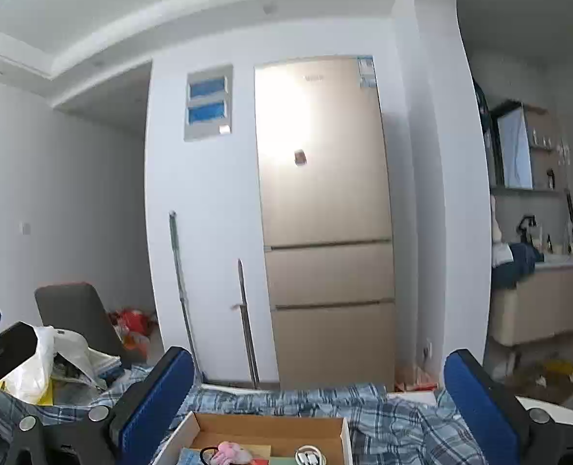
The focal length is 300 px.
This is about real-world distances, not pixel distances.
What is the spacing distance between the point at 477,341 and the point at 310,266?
89.2 cm

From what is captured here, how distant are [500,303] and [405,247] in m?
0.638

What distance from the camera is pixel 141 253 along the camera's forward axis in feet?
11.468

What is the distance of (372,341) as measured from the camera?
1.147 m

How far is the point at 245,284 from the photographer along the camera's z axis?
68.91 inches

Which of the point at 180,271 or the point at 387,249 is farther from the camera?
the point at 180,271

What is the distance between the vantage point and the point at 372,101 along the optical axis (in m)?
1.122

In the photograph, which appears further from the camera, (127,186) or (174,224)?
(127,186)

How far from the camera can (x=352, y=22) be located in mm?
1618

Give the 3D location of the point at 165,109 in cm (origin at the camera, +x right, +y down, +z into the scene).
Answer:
(-84.2, -85.8, 181.6)

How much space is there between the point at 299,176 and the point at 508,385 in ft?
5.731

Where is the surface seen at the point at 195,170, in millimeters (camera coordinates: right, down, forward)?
(-572, -395, 1789)

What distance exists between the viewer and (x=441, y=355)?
1.186 metres

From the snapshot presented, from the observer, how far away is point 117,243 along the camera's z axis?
3.090 metres

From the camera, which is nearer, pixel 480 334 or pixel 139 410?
pixel 139 410

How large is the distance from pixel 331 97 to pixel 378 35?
3.154 feet

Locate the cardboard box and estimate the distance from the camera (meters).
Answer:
[347,445], 0.294 meters

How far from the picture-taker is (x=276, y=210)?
1.199 m
